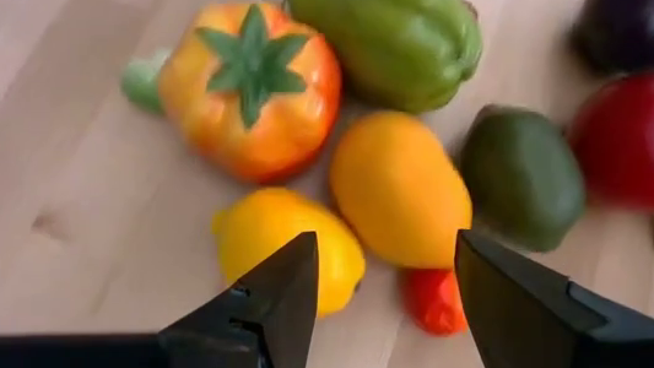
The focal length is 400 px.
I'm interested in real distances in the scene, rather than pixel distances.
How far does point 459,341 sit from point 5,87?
27.2cm

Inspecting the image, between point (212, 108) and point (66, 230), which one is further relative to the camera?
point (66, 230)

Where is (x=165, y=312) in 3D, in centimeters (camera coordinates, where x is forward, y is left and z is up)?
(19.7, 7.8, -6.2)

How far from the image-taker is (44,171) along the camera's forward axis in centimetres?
20.8

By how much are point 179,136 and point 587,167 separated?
21.2 centimetres

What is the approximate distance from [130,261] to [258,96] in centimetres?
10.9

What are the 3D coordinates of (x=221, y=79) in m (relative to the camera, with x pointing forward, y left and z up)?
(0.156, 0.040, 0.040)

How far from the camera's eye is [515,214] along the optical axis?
0.590ft

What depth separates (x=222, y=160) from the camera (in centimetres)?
17.1

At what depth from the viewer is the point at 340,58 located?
0.19m

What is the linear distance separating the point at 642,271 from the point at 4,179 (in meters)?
0.34

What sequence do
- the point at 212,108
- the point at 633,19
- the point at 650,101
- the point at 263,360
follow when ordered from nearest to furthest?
1. the point at 263,360
2. the point at 212,108
3. the point at 650,101
4. the point at 633,19

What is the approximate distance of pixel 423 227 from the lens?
0.16 m

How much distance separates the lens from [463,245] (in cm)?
9.8

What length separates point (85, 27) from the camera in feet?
0.75

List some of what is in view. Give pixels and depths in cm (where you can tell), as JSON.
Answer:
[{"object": "orange fruit", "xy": [398, 188], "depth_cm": 16.4}, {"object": "orange pepper", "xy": [249, 87], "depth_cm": 16.0}, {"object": "green fruit", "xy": [523, 177], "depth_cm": 17.8}, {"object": "red apple", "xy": [653, 135], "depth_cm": 17.8}, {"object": "green pepper", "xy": [387, 32], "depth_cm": 16.6}, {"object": "lemon", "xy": [279, 242]}]

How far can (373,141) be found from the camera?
172 mm

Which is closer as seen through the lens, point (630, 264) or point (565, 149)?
point (565, 149)
